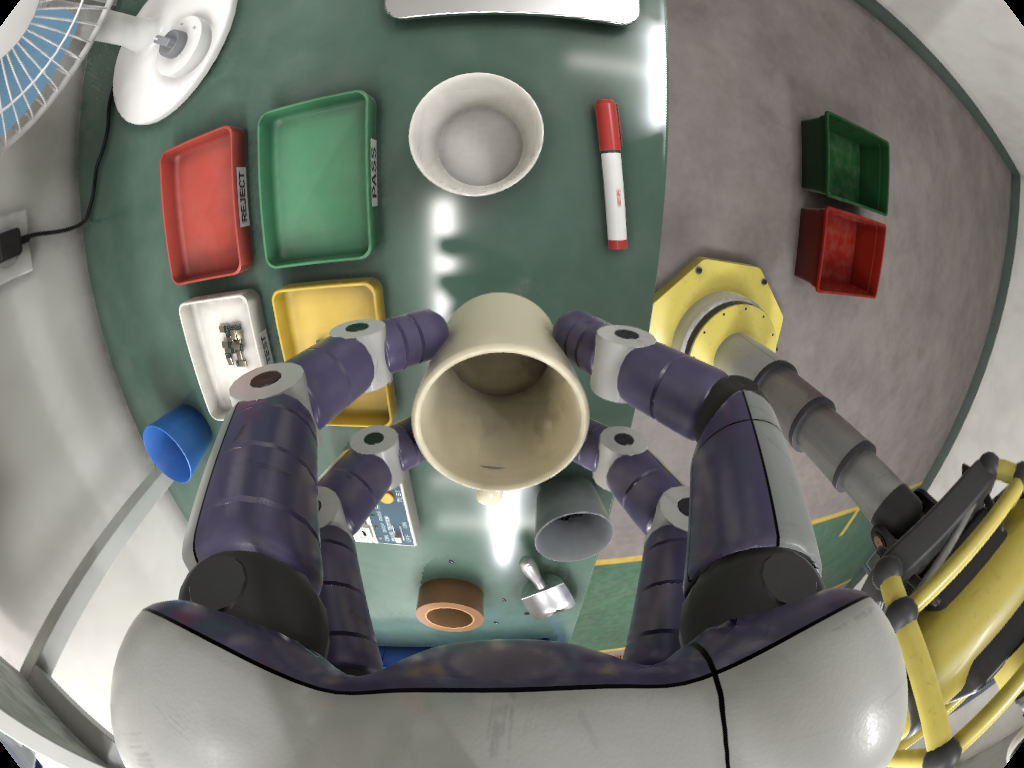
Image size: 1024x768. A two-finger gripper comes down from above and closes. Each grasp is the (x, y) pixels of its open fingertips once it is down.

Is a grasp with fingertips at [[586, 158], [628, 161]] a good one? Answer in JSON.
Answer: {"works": true}

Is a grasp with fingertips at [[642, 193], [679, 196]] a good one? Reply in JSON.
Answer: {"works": false, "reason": "misses"}

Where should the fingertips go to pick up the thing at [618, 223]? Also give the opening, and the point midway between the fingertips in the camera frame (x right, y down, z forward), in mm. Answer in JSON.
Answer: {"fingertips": [[589, 174], [630, 173]], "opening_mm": 38, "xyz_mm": [86, -183, 285]}

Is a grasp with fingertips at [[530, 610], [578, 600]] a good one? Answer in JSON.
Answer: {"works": false, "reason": "off_balance"}

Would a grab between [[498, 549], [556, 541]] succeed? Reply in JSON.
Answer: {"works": false, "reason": "slips"}

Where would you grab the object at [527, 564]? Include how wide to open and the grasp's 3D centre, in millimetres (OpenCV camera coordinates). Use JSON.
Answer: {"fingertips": [[518, 593], [569, 579]], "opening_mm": 88, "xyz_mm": [51, 328, 547]}

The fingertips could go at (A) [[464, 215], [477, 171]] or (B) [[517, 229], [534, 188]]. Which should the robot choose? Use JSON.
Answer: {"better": "A", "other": "finger_hits_object"}

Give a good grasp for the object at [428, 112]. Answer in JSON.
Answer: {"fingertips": [[407, 163], [442, 150]]}

